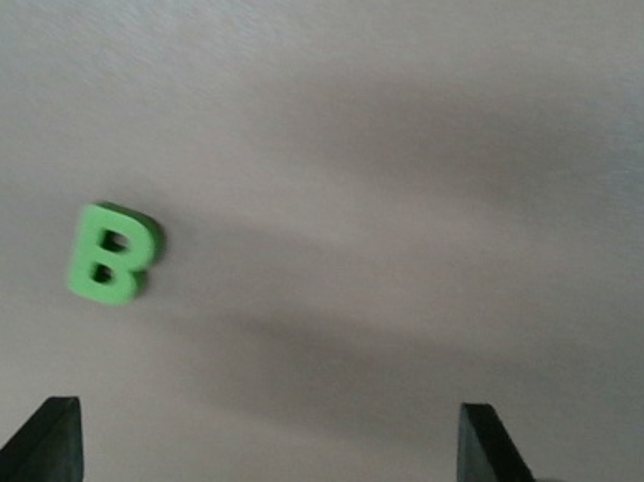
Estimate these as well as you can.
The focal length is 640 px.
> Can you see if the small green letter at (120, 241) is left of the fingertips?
Yes.
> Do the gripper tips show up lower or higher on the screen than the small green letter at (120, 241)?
In the shot, the gripper tips appear lower than the small green letter at (120, 241).
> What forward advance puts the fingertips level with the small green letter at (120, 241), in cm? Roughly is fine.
Along the gripper's pointing direction, the small green letter at (120, 241) lies ahead of the fingertips by 5 centimetres.
